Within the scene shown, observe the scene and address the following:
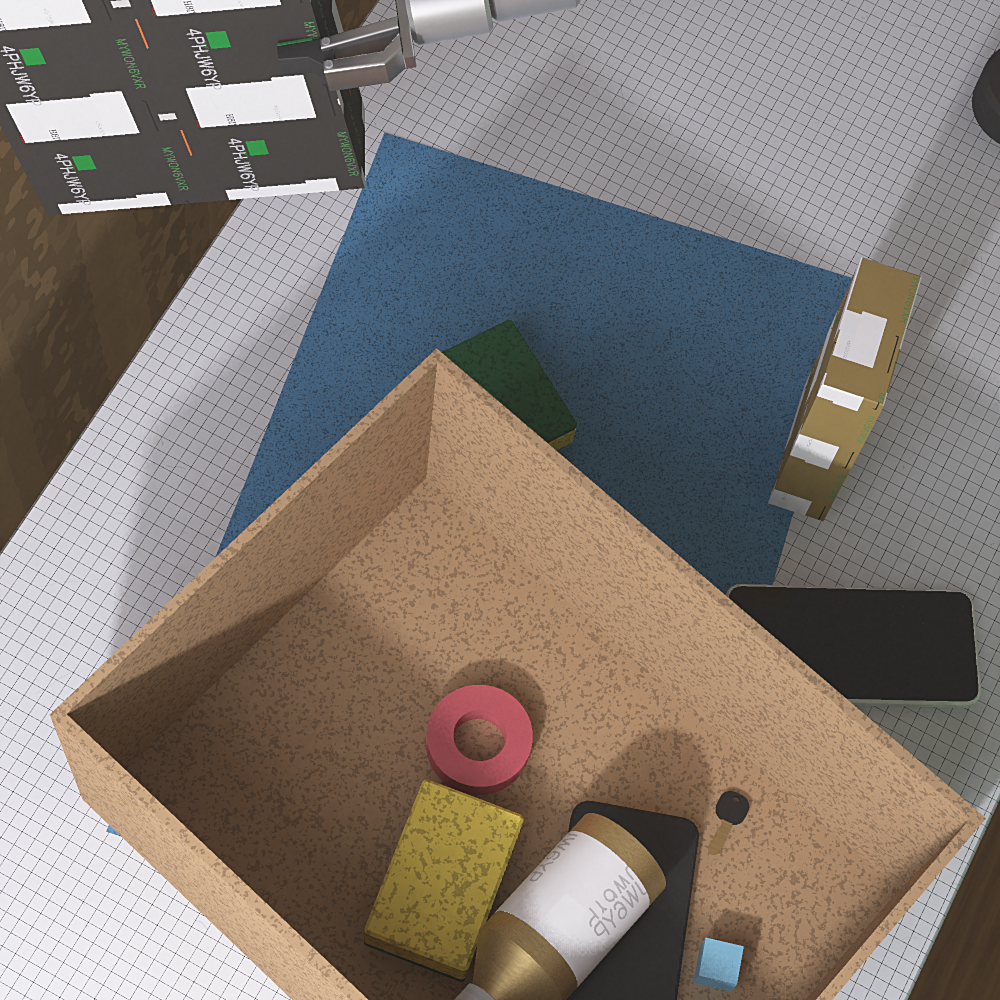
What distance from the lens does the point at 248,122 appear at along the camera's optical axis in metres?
1.296

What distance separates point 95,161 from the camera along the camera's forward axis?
4.351 feet

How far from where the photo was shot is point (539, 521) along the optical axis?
1361 millimetres

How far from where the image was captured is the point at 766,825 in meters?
1.379

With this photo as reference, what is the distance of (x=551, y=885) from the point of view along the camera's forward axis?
4.214ft

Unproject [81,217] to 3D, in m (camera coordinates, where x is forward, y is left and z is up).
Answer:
(1.799, 0.330, 0.223)

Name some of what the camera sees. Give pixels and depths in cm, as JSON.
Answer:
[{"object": "cube", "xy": [718, 964], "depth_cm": 132.1}, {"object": "sponge", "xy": [443, 880], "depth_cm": 131.7}]

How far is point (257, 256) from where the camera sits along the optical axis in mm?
1509

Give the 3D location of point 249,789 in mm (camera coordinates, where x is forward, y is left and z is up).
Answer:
(1366, 150, -173)

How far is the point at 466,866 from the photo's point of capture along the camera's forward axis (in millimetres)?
1321

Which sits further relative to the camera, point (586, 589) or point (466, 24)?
point (586, 589)

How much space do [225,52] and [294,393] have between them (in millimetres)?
292

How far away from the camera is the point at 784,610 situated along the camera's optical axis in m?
1.427

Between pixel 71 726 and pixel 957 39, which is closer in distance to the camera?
pixel 71 726

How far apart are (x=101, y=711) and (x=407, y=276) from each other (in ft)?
1.321

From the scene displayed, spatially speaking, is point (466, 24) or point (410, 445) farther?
point (410, 445)

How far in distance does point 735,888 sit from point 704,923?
2.9cm

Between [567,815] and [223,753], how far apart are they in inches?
8.28
